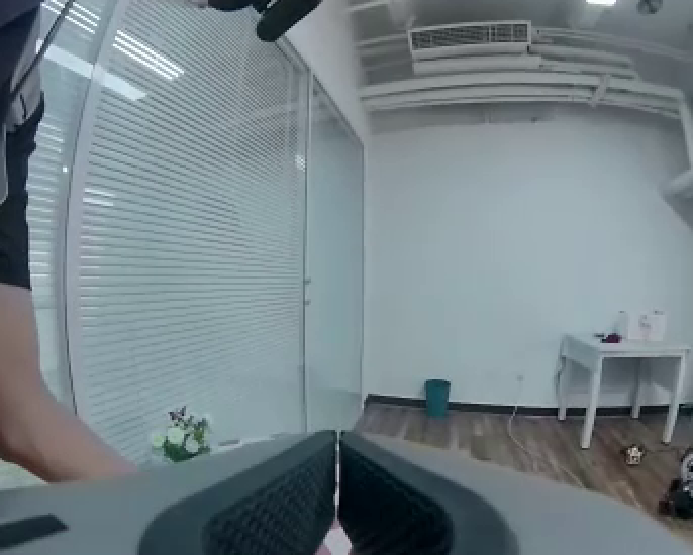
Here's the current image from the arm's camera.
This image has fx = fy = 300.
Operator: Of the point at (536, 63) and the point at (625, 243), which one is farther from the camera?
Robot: The point at (625, 243).
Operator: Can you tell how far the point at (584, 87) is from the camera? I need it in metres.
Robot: 1.87 metres.
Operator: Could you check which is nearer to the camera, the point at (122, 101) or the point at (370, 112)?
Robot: The point at (122, 101).
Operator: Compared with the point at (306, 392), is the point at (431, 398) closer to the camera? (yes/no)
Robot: No.
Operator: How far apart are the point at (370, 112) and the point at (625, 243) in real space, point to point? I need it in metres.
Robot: 2.59 metres.
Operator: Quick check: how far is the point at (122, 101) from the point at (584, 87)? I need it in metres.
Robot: 2.99 metres.
